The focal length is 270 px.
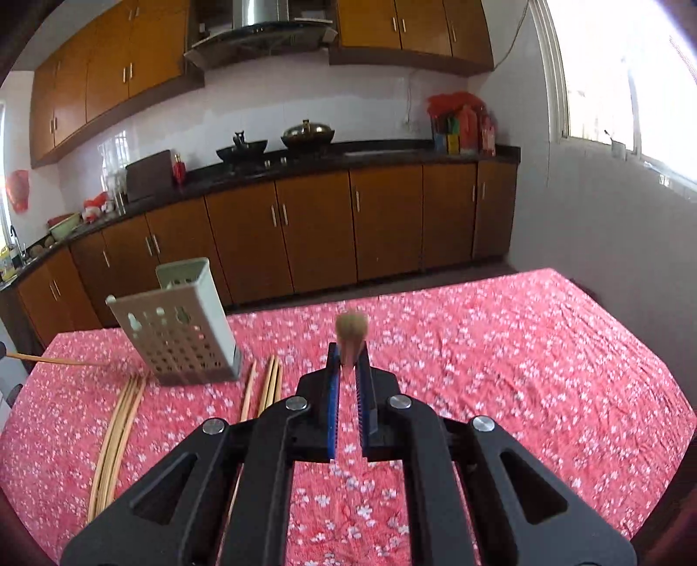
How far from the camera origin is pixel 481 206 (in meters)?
1.57

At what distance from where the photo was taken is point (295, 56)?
138.0 centimetres

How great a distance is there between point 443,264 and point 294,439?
1810 mm

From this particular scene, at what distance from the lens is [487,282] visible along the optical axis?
476 mm

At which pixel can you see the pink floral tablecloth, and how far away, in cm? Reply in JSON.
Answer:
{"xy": [500, 348], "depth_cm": 32.3}

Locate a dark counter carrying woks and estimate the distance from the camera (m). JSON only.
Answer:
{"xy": [309, 159], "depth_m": 1.432}

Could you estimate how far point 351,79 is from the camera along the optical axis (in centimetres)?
153.9

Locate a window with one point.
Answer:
(631, 78)

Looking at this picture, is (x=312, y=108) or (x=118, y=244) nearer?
(x=118, y=244)

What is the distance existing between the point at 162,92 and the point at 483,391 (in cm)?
213.7

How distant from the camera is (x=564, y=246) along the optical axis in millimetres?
1253

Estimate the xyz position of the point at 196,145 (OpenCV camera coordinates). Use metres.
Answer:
(-1.092, -0.990, 1.529)

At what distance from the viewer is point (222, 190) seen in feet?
4.03

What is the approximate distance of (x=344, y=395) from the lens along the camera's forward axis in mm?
288

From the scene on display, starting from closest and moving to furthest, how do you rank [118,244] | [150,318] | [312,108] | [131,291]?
[150,318], [118,244], [131,291], [312,108]

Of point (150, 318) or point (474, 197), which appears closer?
point (150, 318)

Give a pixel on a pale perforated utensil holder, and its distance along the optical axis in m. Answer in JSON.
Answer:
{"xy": [183, 330], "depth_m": 0.259}

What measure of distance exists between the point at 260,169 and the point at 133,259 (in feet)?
3.14

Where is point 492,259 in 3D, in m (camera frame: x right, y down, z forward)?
(1.137, -0.185, 1.906)

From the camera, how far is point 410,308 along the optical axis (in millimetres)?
426

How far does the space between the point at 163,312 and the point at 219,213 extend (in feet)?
3.98
